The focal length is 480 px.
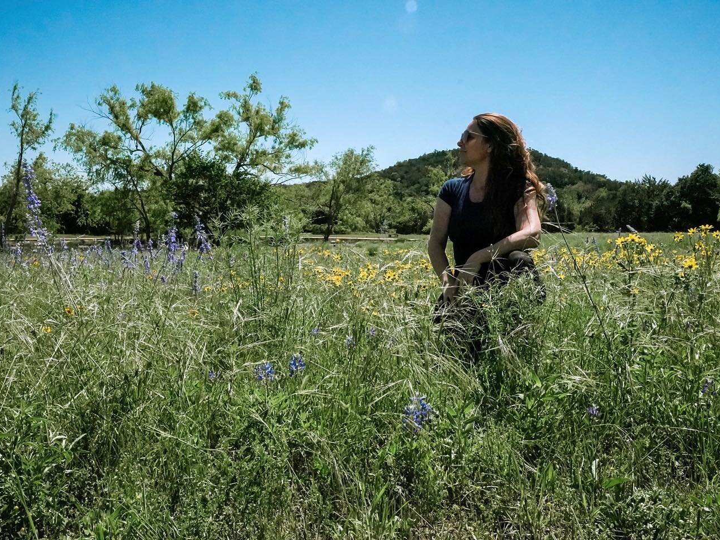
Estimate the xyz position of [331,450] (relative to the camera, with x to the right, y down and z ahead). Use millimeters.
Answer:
(-120, 760, 2003)

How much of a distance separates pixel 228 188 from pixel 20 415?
81.3ft

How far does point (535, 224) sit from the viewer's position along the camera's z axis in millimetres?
3353

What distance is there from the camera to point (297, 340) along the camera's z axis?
9.62 feet

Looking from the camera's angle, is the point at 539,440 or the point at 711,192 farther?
the point at 711,192

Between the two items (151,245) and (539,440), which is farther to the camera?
(151,245)

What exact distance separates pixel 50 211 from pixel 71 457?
157 ft

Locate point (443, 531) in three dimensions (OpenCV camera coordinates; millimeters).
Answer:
(310, 971, 1765)

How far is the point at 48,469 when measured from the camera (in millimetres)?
1759

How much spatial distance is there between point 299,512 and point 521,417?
3.60 feet

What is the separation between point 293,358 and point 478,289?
1296mm

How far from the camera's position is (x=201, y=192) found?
2568 centimetres

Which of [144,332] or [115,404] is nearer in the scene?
[115,404]

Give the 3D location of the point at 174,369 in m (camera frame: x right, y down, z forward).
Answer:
(-0.97, 0.52, 2.48)

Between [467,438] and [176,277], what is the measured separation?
2.55 metres

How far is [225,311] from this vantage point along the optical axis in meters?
3.21

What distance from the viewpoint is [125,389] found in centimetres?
224

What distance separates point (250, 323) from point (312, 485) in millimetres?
1404

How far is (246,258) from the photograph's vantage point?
3.39m

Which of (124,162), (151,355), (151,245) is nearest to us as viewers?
(151,355)

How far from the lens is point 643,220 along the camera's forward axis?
168ft

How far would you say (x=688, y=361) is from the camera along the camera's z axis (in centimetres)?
249

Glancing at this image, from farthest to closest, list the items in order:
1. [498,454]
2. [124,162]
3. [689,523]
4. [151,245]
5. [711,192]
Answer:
[711,192]
[124,162]
[151,245]
[498,454]
[689,523]
